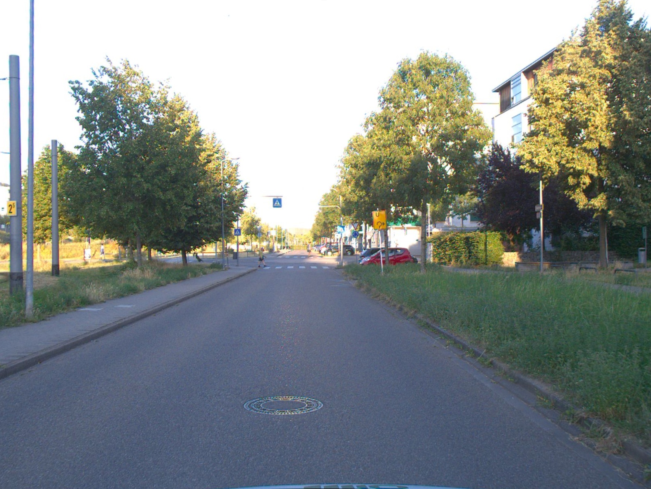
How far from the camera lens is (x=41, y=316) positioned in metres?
13.6

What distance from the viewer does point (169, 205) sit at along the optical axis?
26846 millimetres

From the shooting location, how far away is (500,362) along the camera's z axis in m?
8.19

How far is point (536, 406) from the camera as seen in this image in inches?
255

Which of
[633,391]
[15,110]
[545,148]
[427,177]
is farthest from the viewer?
[545,148]

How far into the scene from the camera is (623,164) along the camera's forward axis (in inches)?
1170

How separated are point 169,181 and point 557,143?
53.5 feet

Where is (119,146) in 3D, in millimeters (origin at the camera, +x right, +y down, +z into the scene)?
(-7965, -3608, 25348)

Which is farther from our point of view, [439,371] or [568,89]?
[568,89]

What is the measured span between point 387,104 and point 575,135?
9783mm

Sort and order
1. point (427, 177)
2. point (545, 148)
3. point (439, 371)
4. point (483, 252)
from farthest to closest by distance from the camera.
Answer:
1. point (483, 252)
2. point (545, 148)
3. point (427, 177)
4. point (439, 371)

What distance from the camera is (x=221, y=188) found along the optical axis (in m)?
44.3

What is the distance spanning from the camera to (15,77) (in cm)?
1843

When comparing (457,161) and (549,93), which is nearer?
(457,161)

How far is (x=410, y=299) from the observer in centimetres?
1486

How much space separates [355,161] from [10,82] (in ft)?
69.9

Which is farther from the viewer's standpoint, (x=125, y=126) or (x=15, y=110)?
(x=125, y=126)

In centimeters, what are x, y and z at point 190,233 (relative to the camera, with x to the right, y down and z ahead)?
(-912, -69, 4439)

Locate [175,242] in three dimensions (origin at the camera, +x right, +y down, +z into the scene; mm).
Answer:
(-10165, -117, 44603)

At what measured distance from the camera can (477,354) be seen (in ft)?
30.3

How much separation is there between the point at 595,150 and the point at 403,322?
17.9m

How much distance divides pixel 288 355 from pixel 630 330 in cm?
451

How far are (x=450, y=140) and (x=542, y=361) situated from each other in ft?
56.7
